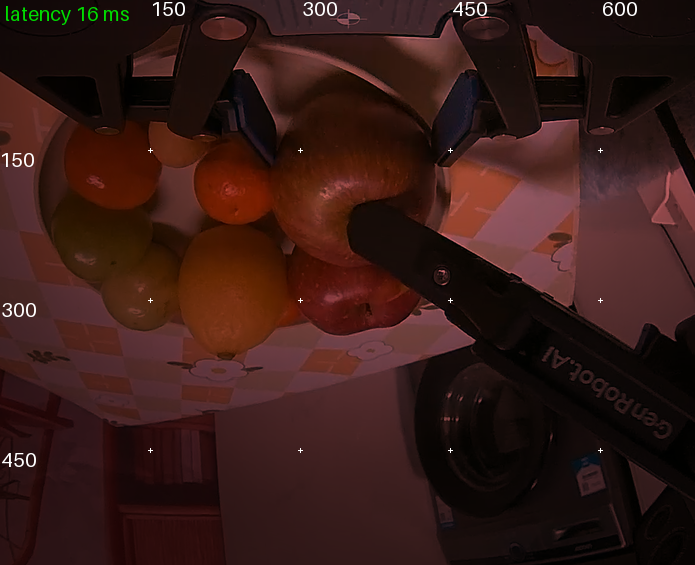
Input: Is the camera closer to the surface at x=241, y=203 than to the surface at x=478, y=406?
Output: yes
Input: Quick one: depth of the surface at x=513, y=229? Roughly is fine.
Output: 27 cm
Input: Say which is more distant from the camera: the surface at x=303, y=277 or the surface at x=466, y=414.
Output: the surface at x=466, y=414
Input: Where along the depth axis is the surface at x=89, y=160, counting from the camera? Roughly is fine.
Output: 14 cm
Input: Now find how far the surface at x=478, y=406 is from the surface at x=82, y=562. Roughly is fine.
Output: 103 cm
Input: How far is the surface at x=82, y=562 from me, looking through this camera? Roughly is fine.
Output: 54 cm
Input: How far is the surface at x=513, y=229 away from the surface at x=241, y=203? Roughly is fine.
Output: 18 cm
